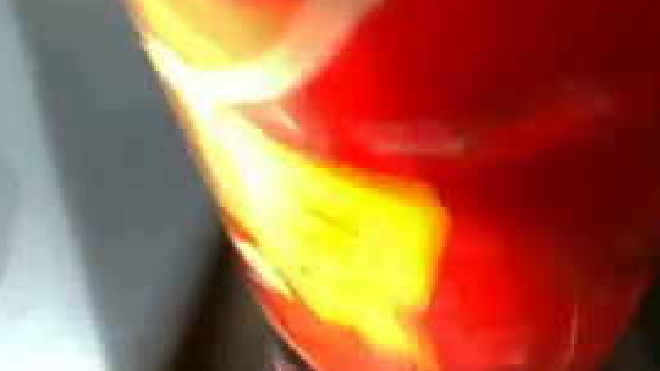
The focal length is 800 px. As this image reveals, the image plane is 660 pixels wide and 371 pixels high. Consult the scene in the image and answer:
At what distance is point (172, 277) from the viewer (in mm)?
205

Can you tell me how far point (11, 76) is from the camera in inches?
9.72

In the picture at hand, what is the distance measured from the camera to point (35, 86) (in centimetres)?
24.4

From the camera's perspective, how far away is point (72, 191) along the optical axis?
0.224 m

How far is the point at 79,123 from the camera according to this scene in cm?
23.6

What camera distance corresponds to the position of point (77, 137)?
0.765ft

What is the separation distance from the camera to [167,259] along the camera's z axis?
0.682 ft

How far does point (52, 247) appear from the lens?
0.707ft

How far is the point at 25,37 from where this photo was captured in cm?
25.4
